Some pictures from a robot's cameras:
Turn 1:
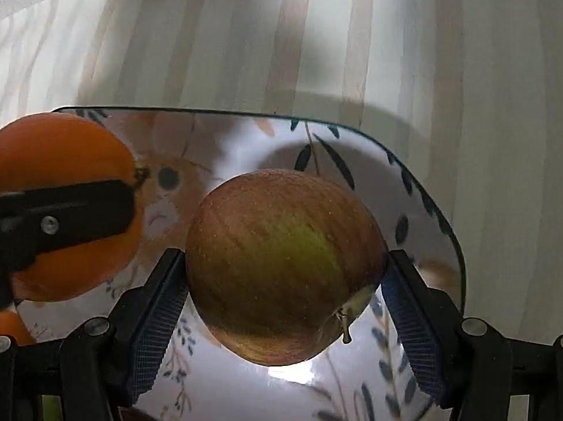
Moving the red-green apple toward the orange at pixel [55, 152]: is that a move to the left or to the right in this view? left
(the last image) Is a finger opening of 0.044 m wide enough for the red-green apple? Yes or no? no
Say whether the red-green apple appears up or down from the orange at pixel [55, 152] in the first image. down
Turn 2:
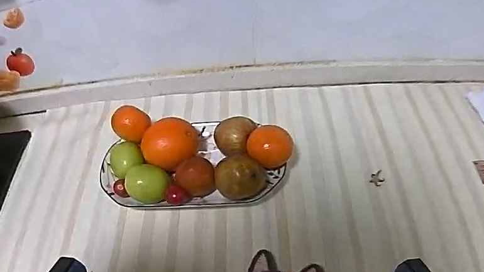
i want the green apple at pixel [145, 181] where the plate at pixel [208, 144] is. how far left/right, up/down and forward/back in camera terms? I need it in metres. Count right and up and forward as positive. (0.076, 0.052, 0.106)
